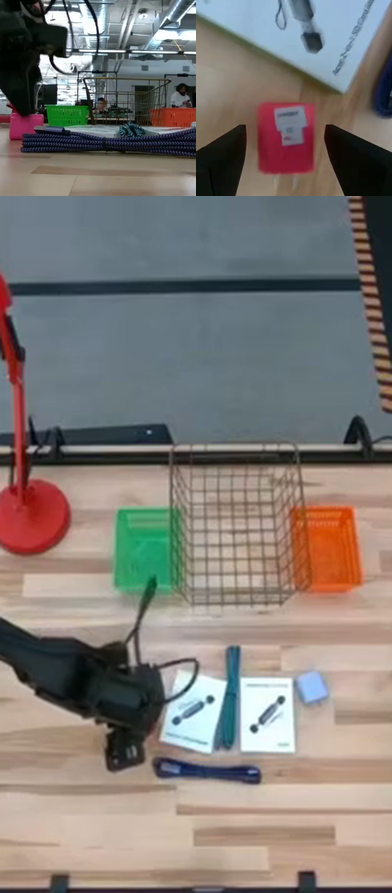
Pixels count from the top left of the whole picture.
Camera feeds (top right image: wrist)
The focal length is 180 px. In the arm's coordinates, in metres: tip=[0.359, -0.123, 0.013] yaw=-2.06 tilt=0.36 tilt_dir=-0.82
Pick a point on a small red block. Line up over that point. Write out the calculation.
Small red block: at (286, 139)
Going straight down, the gripper lands at: (287, 133)
Error right in the image ≈ -0.004 m
Error up in the image ≈ -0.001 m
Image right, in the arm's axes = (cos(yaw), sin(yaw)) = (cos(-2.06), sin(-2.06)) = (-0.470, -0.883)
Image up, in the arm's axes = (-sin(yaw), cos(yaw)) = (0.883, -0.470)
Move = error right · image right + error up · image up = -0.004 · (-0.470, -0.883) + (-0.001) · (0.883, -0.470) = (0.001, 0.004) m
Goal = tip + move = (0.359, -0.123) + (0.001, 0.004) = (0.360, -0.119) m
Distance to move = √(0.001² + 0.004²) = 0.004 m
Lined up already (within 0.02 m)? 0.004 < 0.02, so yes
